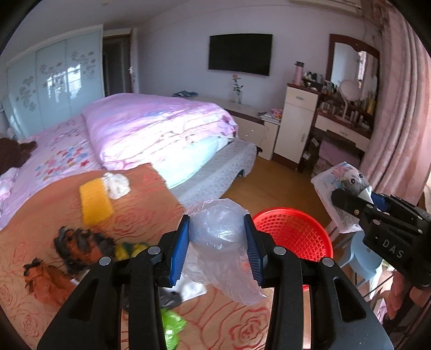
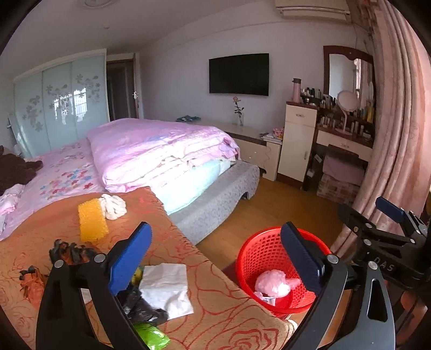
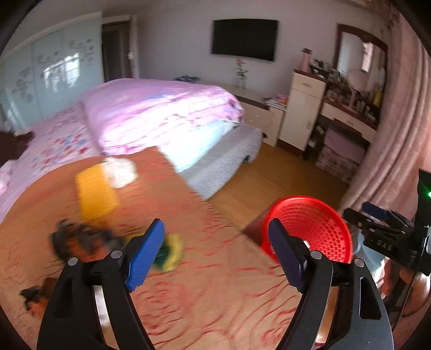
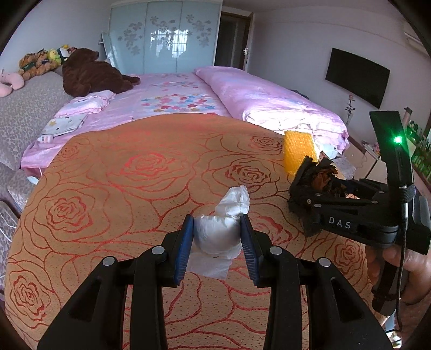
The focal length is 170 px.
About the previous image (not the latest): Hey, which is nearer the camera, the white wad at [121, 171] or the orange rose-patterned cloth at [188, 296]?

The orange rose-patterned cloth

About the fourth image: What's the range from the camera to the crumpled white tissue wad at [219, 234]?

4.2 in

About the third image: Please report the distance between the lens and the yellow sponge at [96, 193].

8.0 in

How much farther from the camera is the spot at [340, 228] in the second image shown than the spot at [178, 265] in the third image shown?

30.8 in

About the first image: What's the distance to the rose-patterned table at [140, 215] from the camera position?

10.6 in

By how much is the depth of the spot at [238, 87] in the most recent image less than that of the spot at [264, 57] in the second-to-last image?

24.3 in

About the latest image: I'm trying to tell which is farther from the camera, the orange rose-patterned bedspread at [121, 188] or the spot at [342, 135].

The spot at [342, 135]

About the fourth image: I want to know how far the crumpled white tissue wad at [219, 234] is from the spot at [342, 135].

46.0 in

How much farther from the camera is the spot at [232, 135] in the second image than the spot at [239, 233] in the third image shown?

61.0 in

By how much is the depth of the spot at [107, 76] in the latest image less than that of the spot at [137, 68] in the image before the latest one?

84.8 in

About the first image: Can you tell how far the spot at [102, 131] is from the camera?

25.2 in

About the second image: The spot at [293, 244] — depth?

3.6 in

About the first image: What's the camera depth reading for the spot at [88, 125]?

31.9 in

